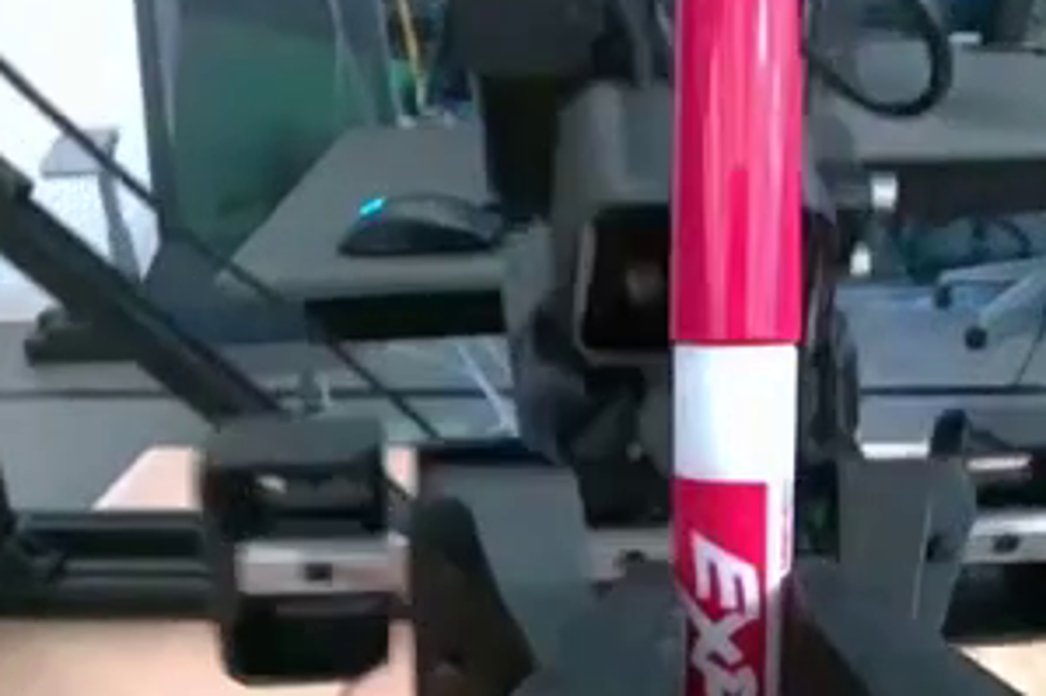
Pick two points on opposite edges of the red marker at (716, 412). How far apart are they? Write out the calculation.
Real size ≈ 1.1 cm
Edges: (672, 412), (794, 413)
Size in the image = √((794 − 672)² + (413 − 412)²) = 122 px
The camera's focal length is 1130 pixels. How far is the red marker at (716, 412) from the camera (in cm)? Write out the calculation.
Distance from the camera = focal length × real size / size in the image = 1130 × 1.1 / 122 = 10.2 cm
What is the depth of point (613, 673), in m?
0.079
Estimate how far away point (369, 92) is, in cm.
245.8
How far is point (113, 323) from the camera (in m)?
0.463
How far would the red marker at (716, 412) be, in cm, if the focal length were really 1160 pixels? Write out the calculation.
Distance from the camera = focal length × real size / size in the image = 1160 × 1.1 / 122 = 10.5 cm
